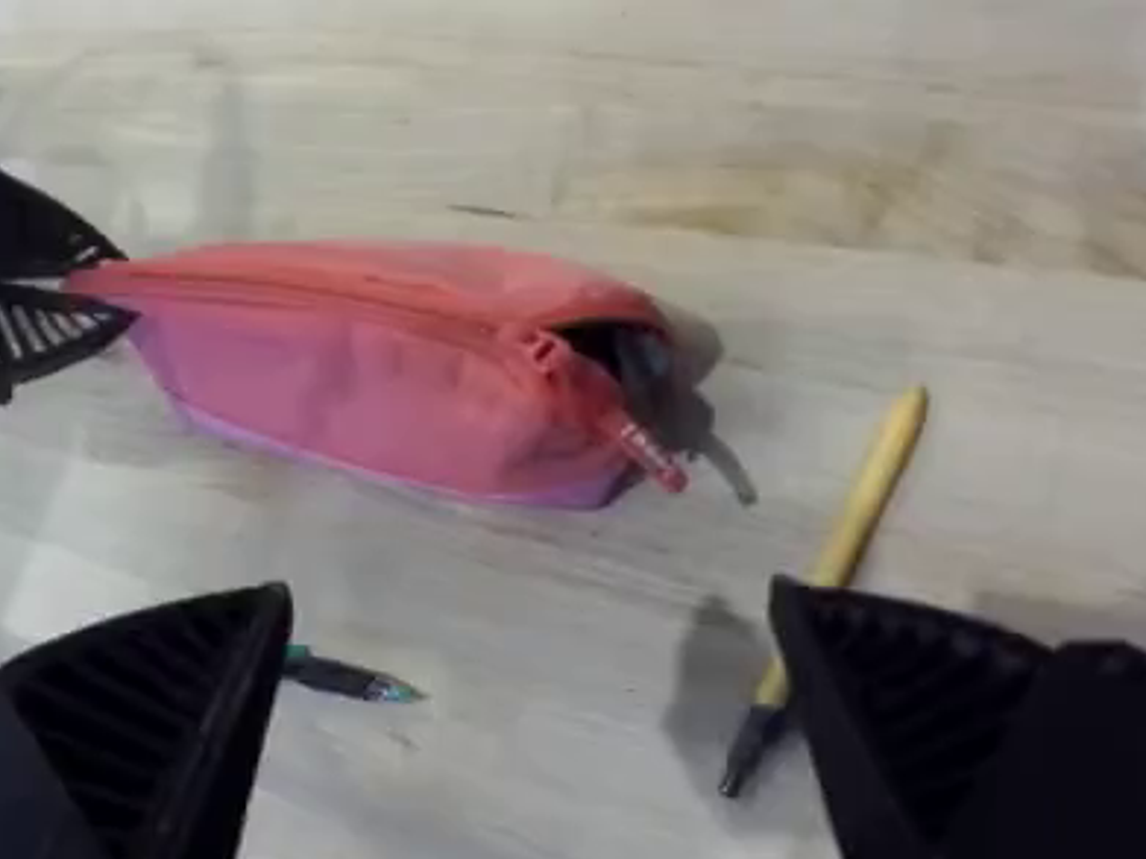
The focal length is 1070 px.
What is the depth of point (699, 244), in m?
0.387
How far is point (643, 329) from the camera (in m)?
0.337
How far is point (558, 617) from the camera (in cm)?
39.6
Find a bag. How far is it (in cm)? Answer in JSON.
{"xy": [449, 367], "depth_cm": 33.5}
